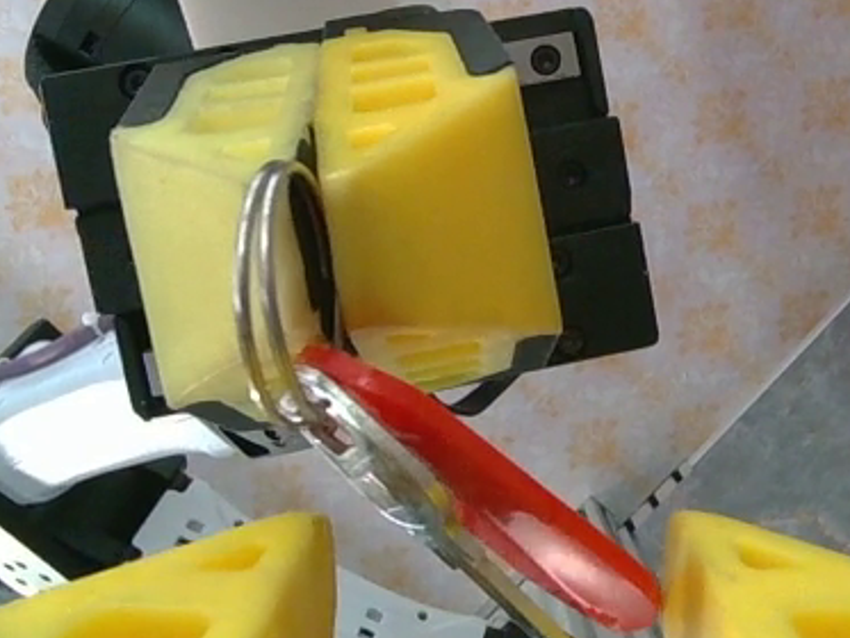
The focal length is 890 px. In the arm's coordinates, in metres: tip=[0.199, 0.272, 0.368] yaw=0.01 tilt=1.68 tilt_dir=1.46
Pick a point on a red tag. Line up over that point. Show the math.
Red tag: at (511, 511)
Spot straight below the gripper: below the picture
Offset right in the picture ≈ 0.009 m
Offset up in the picture ≈ -0.009 m (measured parallel to the ground, though from here the point appears above the landing spot)
Picture right, in the arm's axes = (cos(yaw), sin(yaw)) = (cos(0.01), sin(0.01)) = (1.000, 0.010)
Picture up, in the arm's axes = (-sin(yaw), cos(yaw)) = (-0.010, 1.000)
Move = offset right × picture right + offset up × picture up = 0.009 × (1.000, 0.010) + (-0.009) × (-0.010, 1.000) = (0.009, -0.009) m
Goal = tip + move = (0.199, 0.272) + (0.009, -0.009) = (0.208, 0.263) m
Distance to move = √(0.009² + (-0.009)²) = 0.013 m
Lined up already (within 0.02 m)? 0.013 < 0.02, so yes
